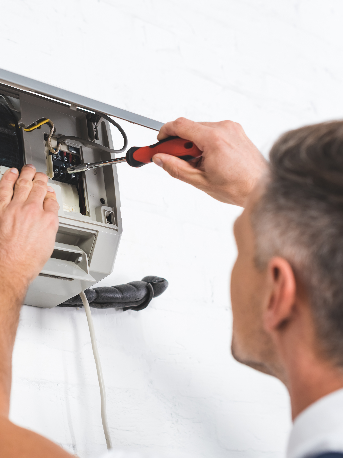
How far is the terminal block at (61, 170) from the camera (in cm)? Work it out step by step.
Edge pixels: (67, 152), (67, 183)
Real size ≈ 4.2 cm
Size in the image = 183 - 152 = 31 px
Focal length ≈ 950 px
Distance = focal length * real size / size in the image = 950 * 4.2 / 31 = 128.7 cm
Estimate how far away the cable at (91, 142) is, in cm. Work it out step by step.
Edge pixels: (57, 138), (124, 151)
Real size ≈ 9.1 cm
Size in the image = sqrt((124 - 57)^2 + (151 - 138)^2) = 68 px
Distance = focal length * real size / size in the image = 950 * 9.1 / 68 = 127.1 cm
